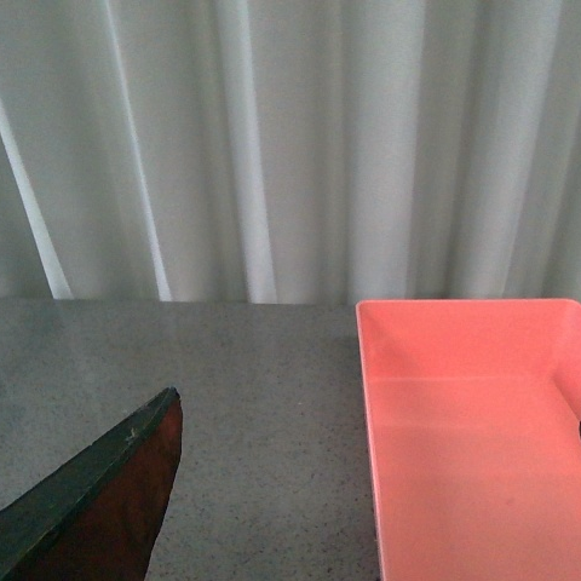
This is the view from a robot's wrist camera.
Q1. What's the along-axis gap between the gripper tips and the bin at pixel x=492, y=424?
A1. Around 11.4 in

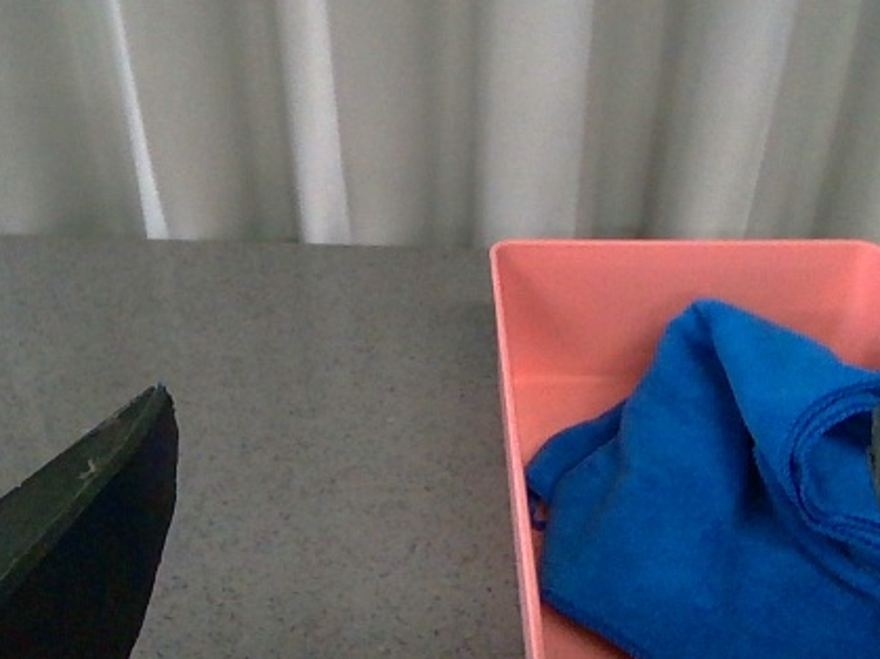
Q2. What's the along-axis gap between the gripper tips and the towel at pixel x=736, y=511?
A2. Around 8.3 in

